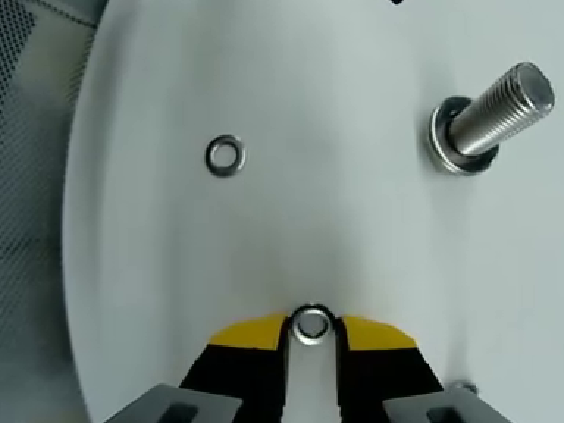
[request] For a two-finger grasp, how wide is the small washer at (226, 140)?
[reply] Roughly 1.9 centimeters.
